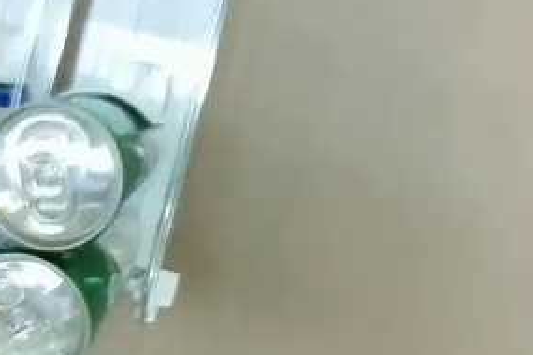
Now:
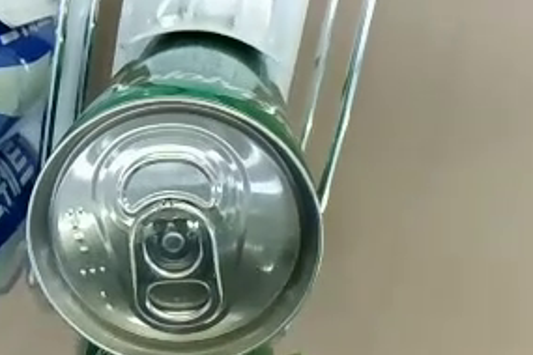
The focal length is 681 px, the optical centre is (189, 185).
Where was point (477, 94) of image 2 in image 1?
[317, 163]
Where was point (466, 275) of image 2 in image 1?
[312, 303]
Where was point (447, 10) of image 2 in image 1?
[294, 101]
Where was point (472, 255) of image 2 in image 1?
[316, 286]
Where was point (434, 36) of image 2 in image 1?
[284, 119]
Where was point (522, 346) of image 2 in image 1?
out of view
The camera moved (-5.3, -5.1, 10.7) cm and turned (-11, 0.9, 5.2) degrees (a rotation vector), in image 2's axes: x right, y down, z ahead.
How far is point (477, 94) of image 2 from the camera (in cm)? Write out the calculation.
In image 1: (317, 163)
Lens distortion: too large to triangulate
Depth ≈ 24.5 cm
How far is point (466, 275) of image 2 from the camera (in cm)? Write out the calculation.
In image 1: (312, 303)
Lens distortion: too large to triangulate
Depth ≈ 27.2 cm
